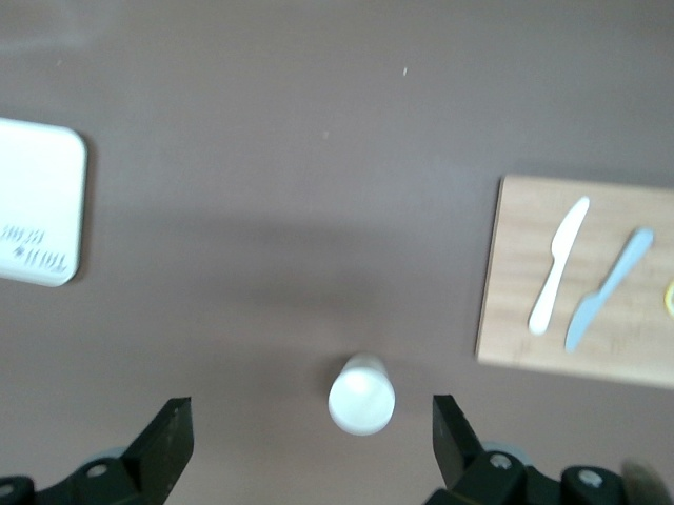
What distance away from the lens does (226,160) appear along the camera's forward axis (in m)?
0.545

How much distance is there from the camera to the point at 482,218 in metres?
0.519

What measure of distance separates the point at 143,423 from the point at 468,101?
0.637 m

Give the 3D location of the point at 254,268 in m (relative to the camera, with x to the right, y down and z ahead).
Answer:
(-0.116, 0.020, 0.556)

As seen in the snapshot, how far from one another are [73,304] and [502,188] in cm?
61.7

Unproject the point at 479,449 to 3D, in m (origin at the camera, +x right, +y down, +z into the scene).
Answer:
(0.040, 0.056, 0.115)

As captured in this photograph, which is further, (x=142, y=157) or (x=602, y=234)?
(x=142, y=157)

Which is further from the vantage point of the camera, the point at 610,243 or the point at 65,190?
the point at 65,190

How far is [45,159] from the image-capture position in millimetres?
564

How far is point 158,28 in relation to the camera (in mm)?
536

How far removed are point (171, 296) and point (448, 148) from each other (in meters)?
0.425

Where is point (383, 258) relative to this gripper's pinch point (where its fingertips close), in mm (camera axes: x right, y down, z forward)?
(69, -54, 374)

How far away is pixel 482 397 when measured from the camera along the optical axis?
21.37 inches

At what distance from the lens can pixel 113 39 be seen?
54.3cm

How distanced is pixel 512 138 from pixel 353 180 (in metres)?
0.205

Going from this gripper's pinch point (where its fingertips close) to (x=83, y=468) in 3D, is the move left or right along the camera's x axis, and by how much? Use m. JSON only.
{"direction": "left", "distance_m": 0.054}

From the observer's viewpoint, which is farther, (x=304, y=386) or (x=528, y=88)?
(x=304, y=386)

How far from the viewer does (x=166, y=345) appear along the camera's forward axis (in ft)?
1.906

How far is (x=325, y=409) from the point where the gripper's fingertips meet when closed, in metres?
0.433

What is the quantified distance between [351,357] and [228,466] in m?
0.249

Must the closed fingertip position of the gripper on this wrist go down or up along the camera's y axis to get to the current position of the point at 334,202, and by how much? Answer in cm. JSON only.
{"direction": "up", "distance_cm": 12.8}

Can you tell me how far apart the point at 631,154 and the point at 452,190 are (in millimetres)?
219

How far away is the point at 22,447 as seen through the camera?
621 mm

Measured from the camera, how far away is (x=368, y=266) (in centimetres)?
54.1

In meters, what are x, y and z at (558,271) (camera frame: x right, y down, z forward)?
(0.274, 0.022, 0.506)
